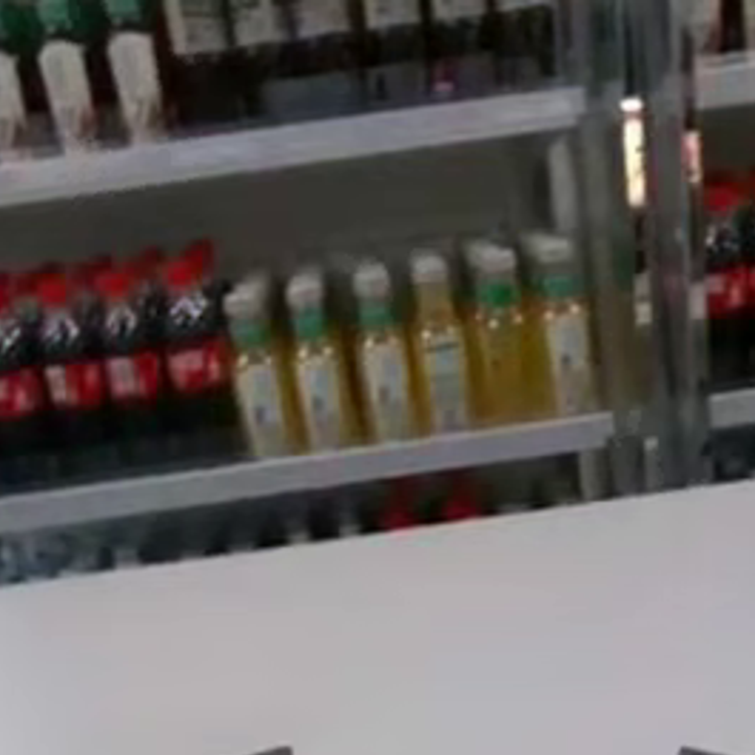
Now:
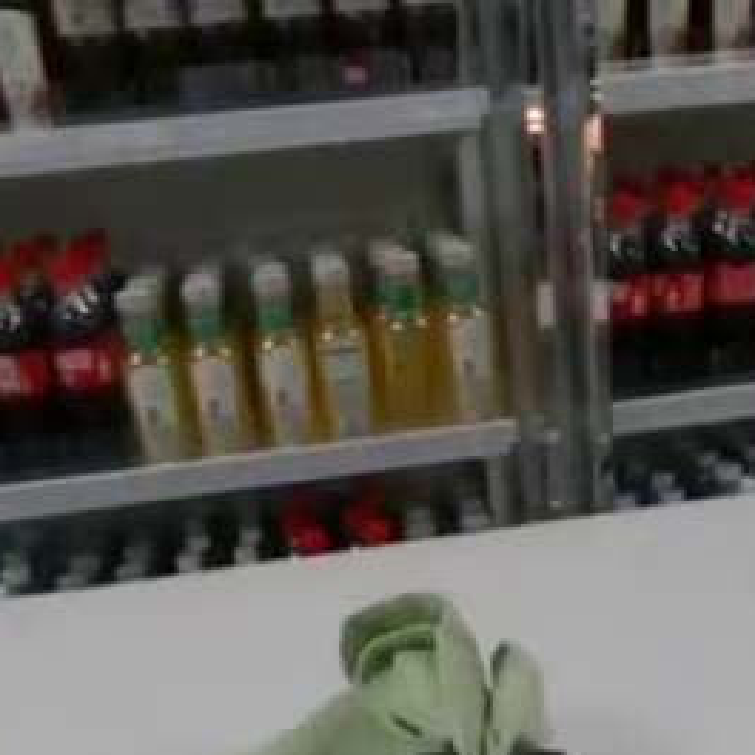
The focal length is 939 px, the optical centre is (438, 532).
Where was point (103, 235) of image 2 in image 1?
[210, 244]
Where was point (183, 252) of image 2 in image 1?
[286, 257]
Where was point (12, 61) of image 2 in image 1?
[131, 81]
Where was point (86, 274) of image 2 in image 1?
[197, 280]
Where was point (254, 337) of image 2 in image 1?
[356, 336]
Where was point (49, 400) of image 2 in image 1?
[162, 400]
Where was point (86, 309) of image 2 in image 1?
[197, 312]
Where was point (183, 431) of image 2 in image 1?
[288, 428]
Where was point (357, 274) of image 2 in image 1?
[455, 273]
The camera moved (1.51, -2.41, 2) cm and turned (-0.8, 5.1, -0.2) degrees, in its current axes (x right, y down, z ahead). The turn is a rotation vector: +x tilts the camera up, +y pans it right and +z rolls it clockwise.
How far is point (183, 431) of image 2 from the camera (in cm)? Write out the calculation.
Same point in image 1: (288, 428)
Lens distortion: small
With the camera's turn undone = (288, 428) rotated by (0.8, -5.1, 0.2) degrees = (201, 412)
Parallax in y = 412 - 431 = -19 px
Pixels from centre = 412 - 532 = -120 px
Depth = (focal length · move down - pixels from centre · move ahead) / parallax = (939 · (-2.41) - (-120) · 2) / (-19) = (-2262.99 - (-240)) / (-19) = -2022.99 / (-19) = 106.5 cm
